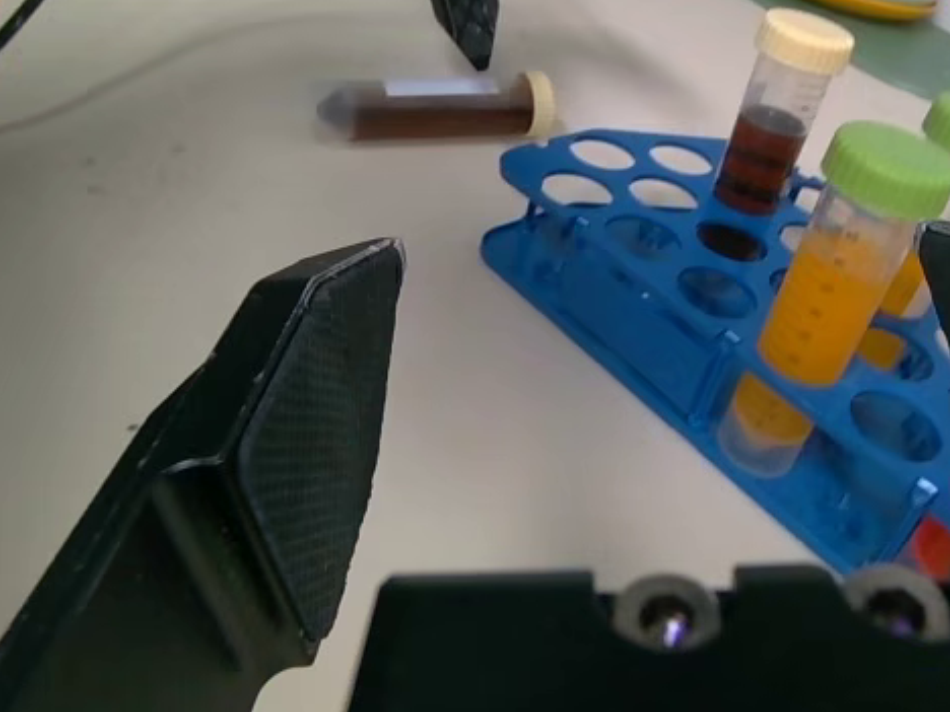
gripper aperture needed for the green cap at pixel <898, 177>? Use a full sentence. Answer: The real width of the green cap at pixel <898, 177> is roughly 3.4 centimeters.
I want to know how far the green cap at pixel <898, 177> is from the camera. Use a full sentence. Answer: The green cap at pixel <898, 177> lies at roughly 21.2 centimeters from the camera.
what is distance of the blue rack to the camera
Use a full sentence. Answer: From where the picture was taken, the blue rack is about 27.7 centimeters away.
